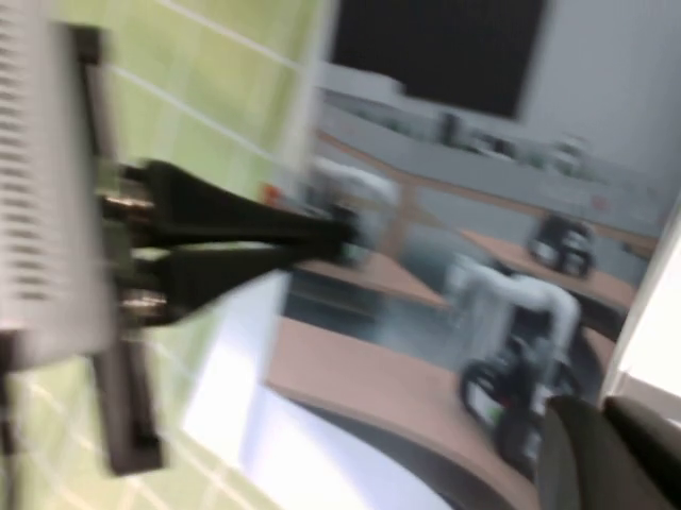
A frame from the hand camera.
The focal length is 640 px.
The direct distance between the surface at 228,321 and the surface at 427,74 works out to 145 millimetres.
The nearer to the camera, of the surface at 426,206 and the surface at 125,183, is the surface at 125,183.
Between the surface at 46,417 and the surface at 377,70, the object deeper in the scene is the surface at 46,417.
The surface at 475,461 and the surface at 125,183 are 162 millimetres apart.
